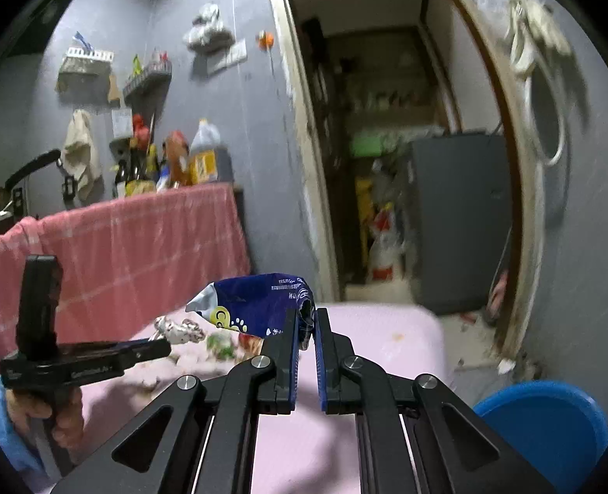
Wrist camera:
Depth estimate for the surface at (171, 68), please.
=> Approximately 709 millimeters.
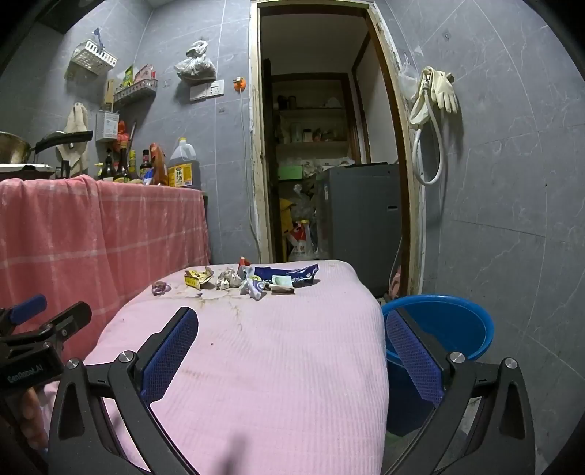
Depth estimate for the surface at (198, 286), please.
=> Approximately 402 millimeters.
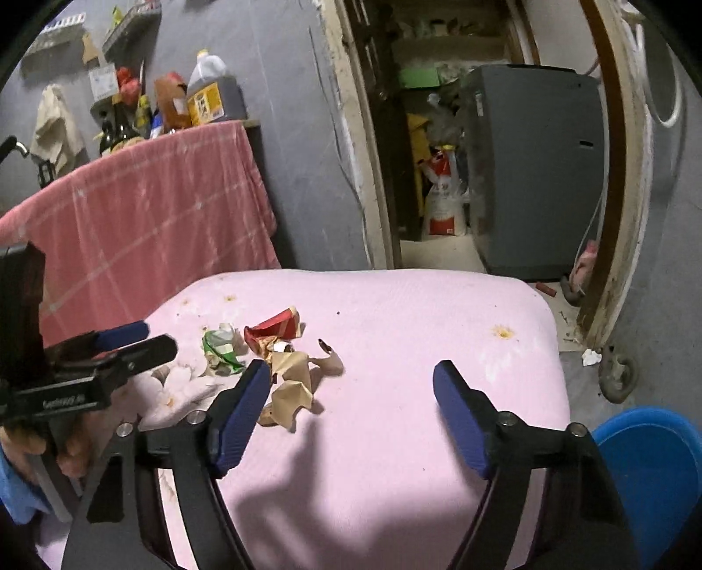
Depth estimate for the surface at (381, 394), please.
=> Approximately 156 millimeters.
